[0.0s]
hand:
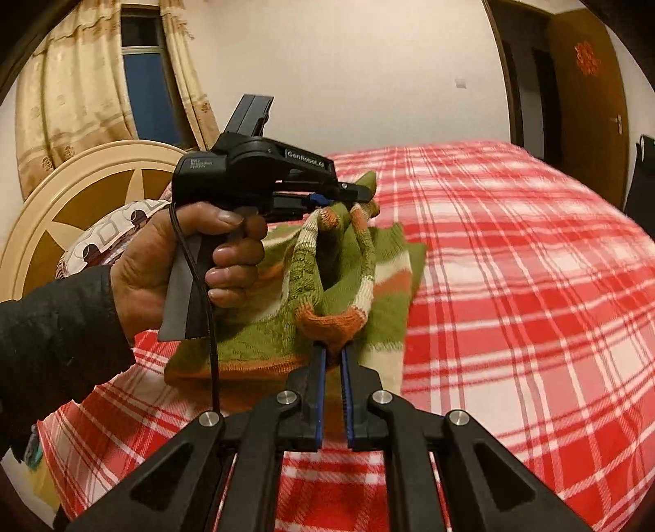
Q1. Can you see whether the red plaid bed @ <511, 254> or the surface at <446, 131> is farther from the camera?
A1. the surface at <446, 131>

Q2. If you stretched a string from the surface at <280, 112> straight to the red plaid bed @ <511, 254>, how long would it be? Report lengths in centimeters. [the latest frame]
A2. 203.4 centimetres

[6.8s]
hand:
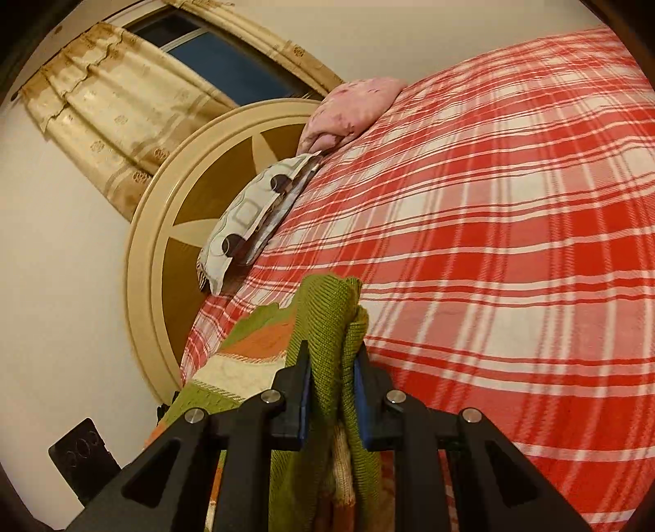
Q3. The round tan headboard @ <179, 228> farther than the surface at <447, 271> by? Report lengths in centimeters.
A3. 66.9 centimetres

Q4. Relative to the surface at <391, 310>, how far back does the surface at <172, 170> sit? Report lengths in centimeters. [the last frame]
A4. 59.9 centimetres

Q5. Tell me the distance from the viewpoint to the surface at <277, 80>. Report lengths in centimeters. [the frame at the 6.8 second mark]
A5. 122.0 centimetres

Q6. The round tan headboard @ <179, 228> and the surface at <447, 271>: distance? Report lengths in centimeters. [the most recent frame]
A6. 101.5 centimetres

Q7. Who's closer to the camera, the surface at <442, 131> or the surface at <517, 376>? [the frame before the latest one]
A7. the surface at <517, 376>

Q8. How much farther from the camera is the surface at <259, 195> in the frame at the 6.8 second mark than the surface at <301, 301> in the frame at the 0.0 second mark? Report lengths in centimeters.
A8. 64.2 centimetres

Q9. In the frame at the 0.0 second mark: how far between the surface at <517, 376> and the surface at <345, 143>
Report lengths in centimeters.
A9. 203.1 centimetres

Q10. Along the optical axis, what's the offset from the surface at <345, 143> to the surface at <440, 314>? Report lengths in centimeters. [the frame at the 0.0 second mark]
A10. -159.5 centimetres

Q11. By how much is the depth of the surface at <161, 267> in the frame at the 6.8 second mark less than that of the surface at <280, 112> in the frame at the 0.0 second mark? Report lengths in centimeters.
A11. 80.2 centimetres

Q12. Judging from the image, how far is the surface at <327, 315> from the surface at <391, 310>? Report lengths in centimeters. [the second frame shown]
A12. 16.1 centimetres

